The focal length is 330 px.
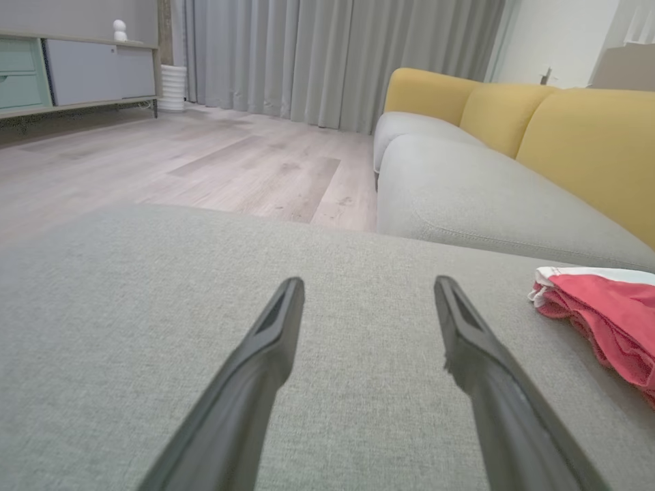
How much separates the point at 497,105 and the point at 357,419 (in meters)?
2.165

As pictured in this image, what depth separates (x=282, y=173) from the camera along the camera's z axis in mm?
1926

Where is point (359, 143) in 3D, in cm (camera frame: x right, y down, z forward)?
(29.9, -93.6, 310.1)

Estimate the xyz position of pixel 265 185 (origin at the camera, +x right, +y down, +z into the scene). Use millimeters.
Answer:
(-295, -290, 1694)

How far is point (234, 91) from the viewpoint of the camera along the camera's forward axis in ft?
12.179

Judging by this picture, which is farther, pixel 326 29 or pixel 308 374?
pixel 326 29

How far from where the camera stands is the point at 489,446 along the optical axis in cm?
6.4

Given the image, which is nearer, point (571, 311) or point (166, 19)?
point (571, 311)

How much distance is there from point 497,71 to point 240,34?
2.505 metres

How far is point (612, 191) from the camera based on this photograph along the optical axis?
2.756 feet

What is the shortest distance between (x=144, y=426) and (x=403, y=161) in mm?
1012

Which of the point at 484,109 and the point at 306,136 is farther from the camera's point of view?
the point at 306,136

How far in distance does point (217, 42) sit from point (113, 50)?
1569mm

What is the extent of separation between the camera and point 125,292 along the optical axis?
0.894 ft

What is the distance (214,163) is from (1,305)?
69.54 inches

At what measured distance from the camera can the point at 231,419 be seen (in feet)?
0.205

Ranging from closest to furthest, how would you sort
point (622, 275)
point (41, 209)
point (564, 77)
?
point (622, 275) < point (41, 209) < point (564, 77)

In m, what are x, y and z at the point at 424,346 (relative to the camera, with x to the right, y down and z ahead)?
(0.072, 0.075, 0.236)

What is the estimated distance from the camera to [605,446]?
0.173m

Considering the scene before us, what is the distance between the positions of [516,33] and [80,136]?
3237mm

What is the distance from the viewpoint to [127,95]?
7.994 feet

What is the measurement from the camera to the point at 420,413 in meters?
0.190

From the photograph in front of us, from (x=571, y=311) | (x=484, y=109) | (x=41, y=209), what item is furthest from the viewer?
(x=484, y=109)
